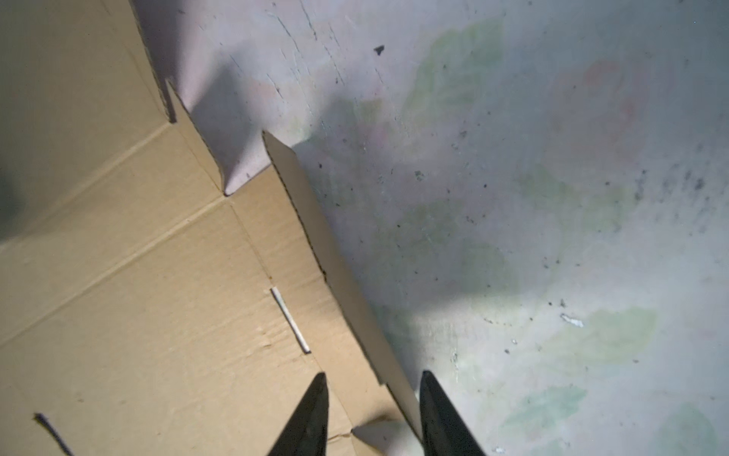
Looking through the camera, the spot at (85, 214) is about 14.2 centimeters away.
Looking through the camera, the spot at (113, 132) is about 13.2 centimeters away.
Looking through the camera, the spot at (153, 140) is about 13.1 centimeters away.
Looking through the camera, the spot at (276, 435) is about 15.6 centimeters away.
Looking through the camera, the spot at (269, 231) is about 13.2 centimeters away.
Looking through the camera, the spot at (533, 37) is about 10.7 centimeters away.
